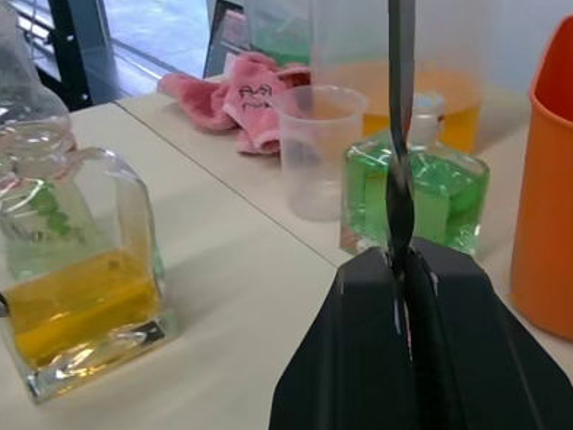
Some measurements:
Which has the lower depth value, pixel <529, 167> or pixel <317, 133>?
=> pixel <529, 167>
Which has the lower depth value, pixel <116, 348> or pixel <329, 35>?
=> pixel <116, 348>
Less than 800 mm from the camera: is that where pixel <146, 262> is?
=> yep
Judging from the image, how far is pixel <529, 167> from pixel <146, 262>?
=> 224 mm
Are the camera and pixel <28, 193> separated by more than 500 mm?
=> nope
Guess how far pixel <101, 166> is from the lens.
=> 304 mm
